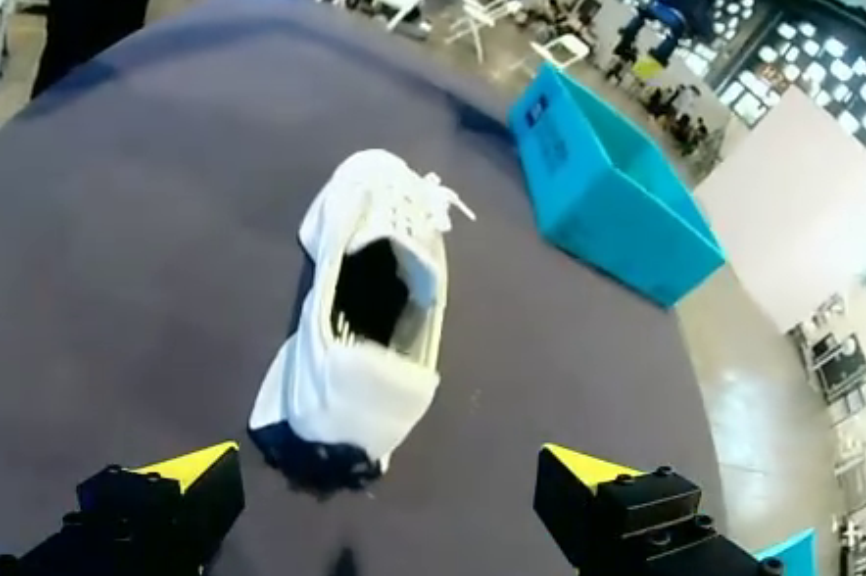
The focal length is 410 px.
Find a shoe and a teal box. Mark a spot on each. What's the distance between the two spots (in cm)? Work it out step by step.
Shoe: at (353, 379), depth ≈ 16.8 cm
Teal box: at (614, 206), depth ≈ 44.7 cm
Gap in the image plane ≈ 32.6 cm
Depth gap = 44.7 − 16.8 = 27.9 cm
Straight-line distance = √(gap in the image plane² + depth gap²) = √(32.6² + 27.9²) = 42.9 cm
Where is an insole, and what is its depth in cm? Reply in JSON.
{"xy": [371, 294], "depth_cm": 26.7}
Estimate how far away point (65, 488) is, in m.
0.162
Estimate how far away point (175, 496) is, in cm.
7.3
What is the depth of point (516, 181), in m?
0.570
